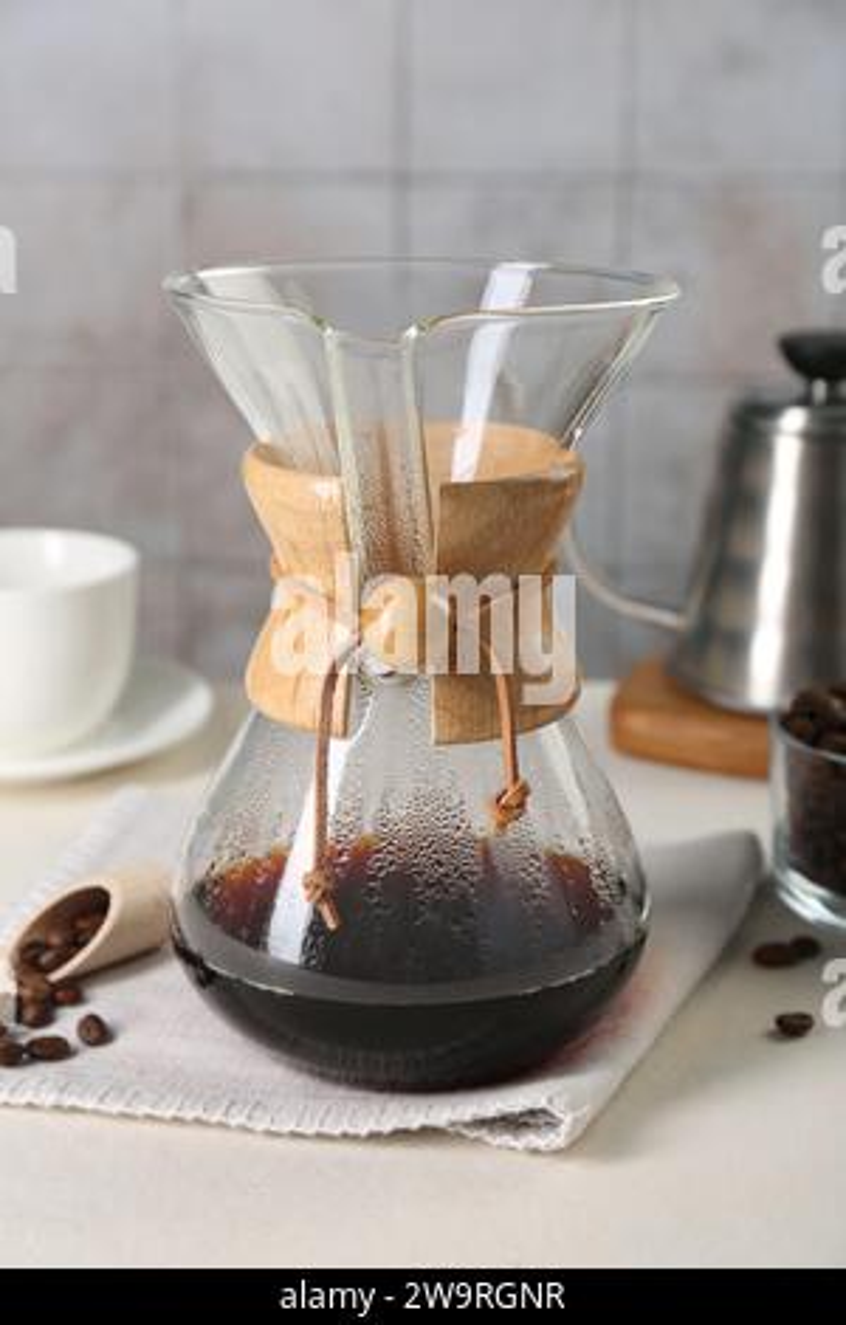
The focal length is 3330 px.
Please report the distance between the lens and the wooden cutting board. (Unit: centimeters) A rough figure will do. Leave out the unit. 116
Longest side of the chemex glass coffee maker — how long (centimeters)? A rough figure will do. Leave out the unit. 21
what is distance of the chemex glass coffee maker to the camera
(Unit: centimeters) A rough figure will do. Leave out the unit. 84
